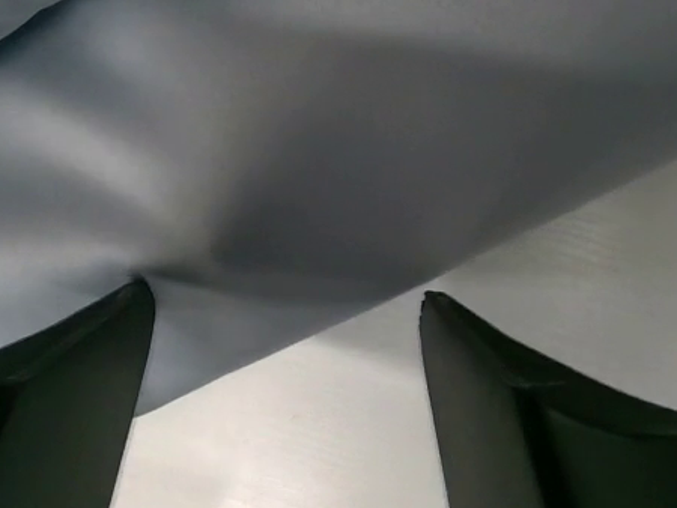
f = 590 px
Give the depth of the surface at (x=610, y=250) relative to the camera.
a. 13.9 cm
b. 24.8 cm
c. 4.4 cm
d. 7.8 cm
a. 13.9 cm
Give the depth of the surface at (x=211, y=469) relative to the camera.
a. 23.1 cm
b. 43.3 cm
a. 23.1 cm
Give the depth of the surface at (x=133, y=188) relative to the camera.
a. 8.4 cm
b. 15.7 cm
b. 15.7 cm
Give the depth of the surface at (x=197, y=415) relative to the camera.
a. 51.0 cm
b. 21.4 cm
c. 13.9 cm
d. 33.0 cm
b. 21.4 cm
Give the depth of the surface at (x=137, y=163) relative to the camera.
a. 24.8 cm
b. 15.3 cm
b. 15.3 cm
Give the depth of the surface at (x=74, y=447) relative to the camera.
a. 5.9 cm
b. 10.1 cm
b. 10.1 cm
